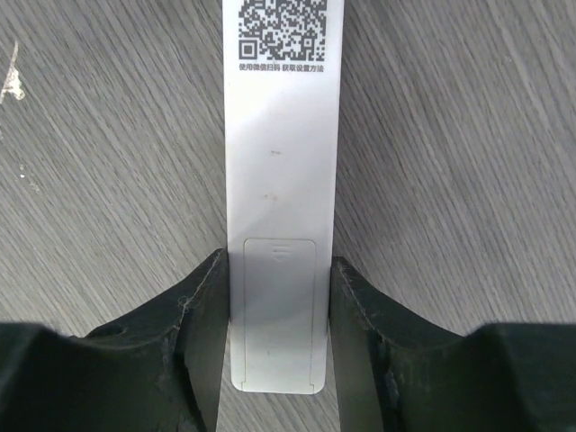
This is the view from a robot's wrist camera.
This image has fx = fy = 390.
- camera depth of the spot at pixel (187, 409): 0.075 m
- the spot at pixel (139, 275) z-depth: 0.159 m
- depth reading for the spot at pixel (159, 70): 0.137 m
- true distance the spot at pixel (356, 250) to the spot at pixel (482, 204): 0.049 m
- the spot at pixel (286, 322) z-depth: 0.135 m
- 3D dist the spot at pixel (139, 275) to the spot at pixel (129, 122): 0.061 m
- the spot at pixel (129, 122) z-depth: 0.143 m
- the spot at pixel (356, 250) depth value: 0.150 m
